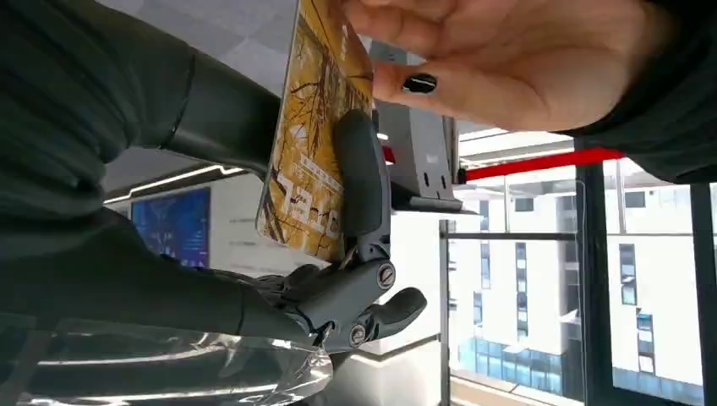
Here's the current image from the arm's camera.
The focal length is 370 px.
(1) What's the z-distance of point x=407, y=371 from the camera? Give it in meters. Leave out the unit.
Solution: 3.36
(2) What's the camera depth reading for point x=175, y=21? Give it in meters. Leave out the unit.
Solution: 1.91
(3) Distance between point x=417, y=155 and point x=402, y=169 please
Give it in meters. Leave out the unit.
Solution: 0.07
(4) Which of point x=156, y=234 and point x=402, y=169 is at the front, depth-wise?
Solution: point x=402, y=169
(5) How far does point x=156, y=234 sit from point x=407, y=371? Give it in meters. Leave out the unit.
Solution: 5.94
